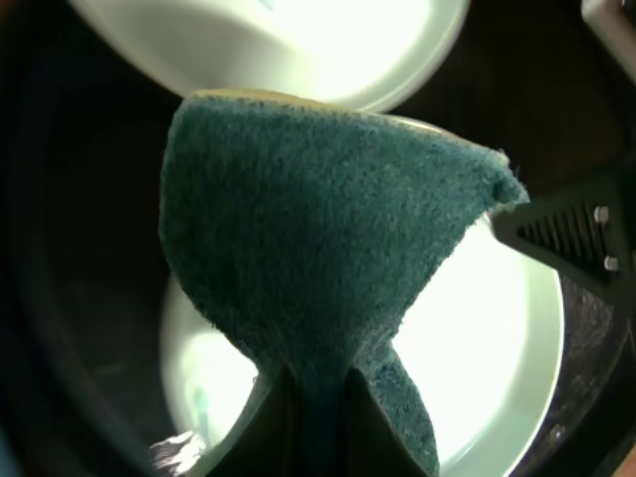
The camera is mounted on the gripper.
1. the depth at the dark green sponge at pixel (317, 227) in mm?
87 millimeters
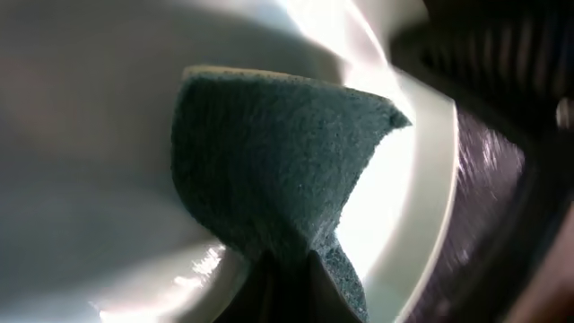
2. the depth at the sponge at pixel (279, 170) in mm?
110 millimeters
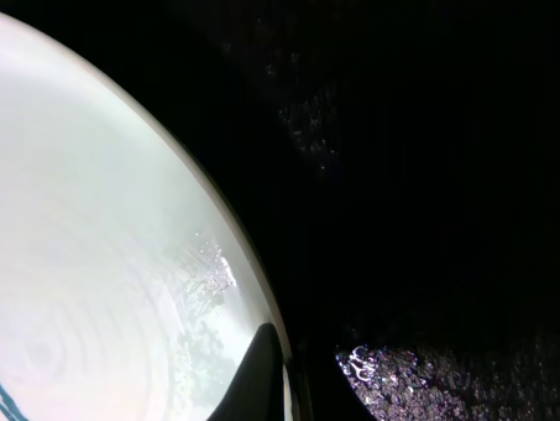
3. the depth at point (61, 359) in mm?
128 millimeters
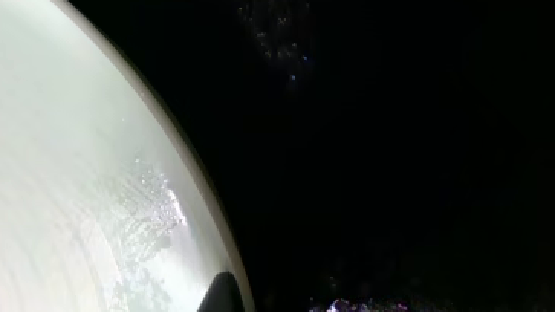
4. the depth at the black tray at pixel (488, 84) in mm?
85 millimeters
